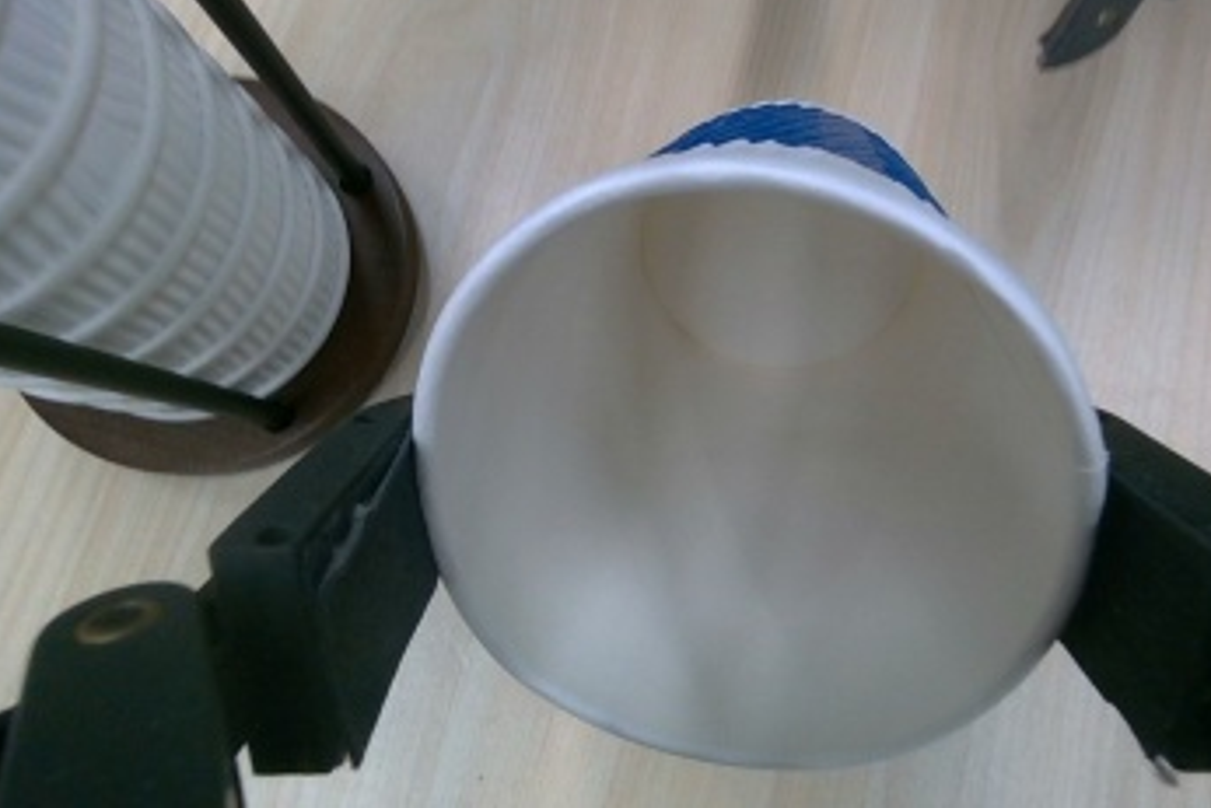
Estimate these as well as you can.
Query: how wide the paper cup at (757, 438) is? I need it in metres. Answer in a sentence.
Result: To fit around the paper cup at (757, 438), the fingers should spread 0.069 metres.
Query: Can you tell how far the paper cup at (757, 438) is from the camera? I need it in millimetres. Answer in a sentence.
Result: From where the picture was taken, the paper cup at (757, 438) is about 130 millimetres away.
